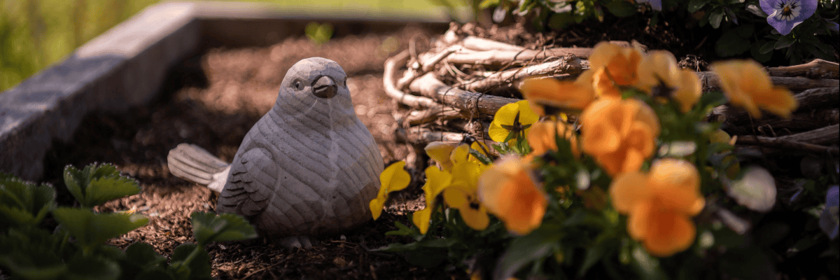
The distance between the camera and the orange pansy flower at (660, 205) comes out to 32.6 cm.
In reality, the orange pansy flower at (660, 205) is 4.9 cm wide.
